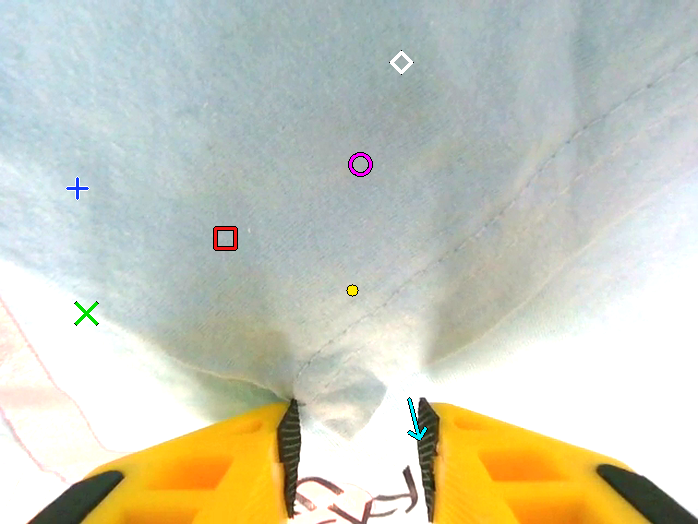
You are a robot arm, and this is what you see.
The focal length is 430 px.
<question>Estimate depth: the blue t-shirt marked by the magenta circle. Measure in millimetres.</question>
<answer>about 72 mm</answer>
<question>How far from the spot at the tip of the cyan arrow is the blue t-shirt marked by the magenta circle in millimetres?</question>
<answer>about 59 mm</answer>
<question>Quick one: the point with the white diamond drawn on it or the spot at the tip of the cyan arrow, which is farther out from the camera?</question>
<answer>the spot at the tip of the cyan arrow</answer>
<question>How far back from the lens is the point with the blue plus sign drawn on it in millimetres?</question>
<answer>about 65 mm</answer>
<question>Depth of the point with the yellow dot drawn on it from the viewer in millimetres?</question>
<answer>about 85 mm</answer>
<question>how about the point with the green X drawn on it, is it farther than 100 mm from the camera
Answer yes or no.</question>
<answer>no</answer>
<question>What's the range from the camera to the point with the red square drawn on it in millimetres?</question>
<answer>about 74 mm</answer>
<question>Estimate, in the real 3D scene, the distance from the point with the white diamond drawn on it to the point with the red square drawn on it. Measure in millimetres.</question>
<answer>about 41 mm</answer>
